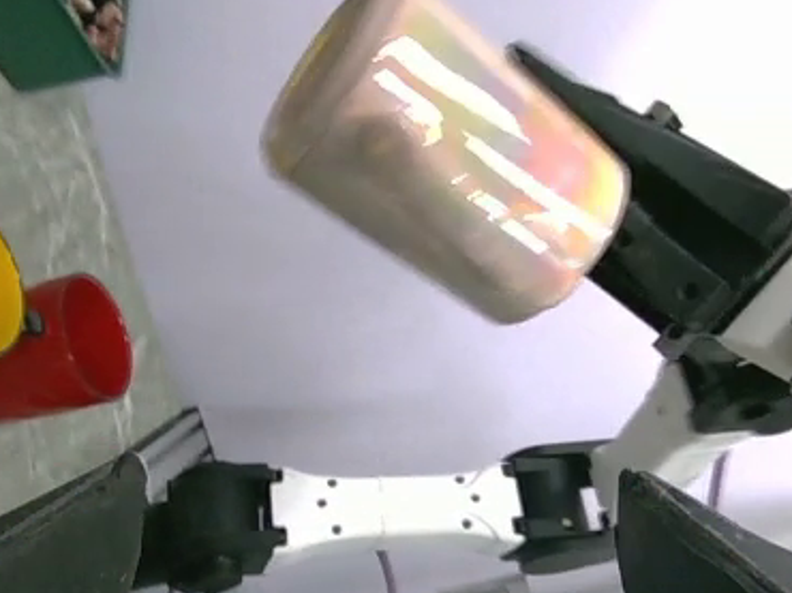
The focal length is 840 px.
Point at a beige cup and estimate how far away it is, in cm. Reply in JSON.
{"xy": [405, 125], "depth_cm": 26.6}
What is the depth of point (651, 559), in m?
0.127
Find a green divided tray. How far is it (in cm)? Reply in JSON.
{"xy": [43, 50], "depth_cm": 65.8}
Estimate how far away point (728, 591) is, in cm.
9.7
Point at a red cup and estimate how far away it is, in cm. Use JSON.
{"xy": [93, 328], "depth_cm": 59.0}
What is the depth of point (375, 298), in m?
0.869
